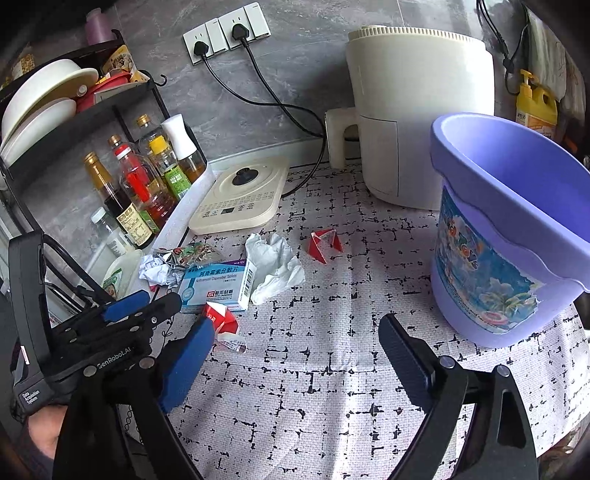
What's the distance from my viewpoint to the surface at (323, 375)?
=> 7.4in.
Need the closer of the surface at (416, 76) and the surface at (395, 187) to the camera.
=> The surface at (416, 76).
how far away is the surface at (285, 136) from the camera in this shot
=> 17.9in.
